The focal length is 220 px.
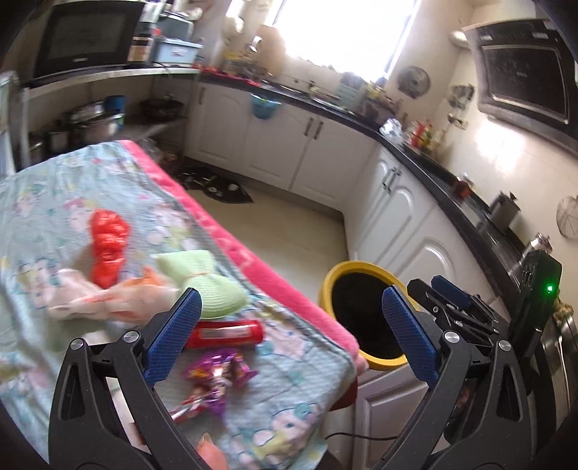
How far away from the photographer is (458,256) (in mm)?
450

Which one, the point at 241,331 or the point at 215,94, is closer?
the point at 241,331

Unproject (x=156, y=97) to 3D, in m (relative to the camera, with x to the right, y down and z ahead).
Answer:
(-0.970, -0.970, 1.203)

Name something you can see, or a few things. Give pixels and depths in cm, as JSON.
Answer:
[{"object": "pale green wrapper", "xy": [202, 278], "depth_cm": 23.7}, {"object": "red crumpled bag", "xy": [108, 242], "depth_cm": 21.4}, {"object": "purple candy wrapper", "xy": [216, 375], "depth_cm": 17.4}, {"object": "yellow bin", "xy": [333, 281], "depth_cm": 44.7}, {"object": "red tube", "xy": [228, 334], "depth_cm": 21.2}, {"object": "whitish-orange wrapper", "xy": [108, 296], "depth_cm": 17.2}]

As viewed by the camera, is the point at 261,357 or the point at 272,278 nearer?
the point at 261,357

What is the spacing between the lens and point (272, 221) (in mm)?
1430

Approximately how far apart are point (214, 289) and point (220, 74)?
143.4 centimetres

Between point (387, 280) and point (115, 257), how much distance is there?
56.5 cm

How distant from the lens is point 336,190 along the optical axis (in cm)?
152.9

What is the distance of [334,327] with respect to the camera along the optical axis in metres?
0.306

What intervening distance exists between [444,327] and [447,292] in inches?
4.40

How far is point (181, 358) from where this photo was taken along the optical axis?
0.196 metres

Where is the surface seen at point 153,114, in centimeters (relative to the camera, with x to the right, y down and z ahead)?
(-81.9, -69.7, 102.8)

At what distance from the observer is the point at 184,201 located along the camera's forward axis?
0.398 meters

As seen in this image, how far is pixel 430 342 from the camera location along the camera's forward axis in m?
0.063

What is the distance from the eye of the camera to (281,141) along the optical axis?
137.1 centimetres

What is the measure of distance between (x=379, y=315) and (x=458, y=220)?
0.331m

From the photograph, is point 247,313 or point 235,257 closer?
point 247,313
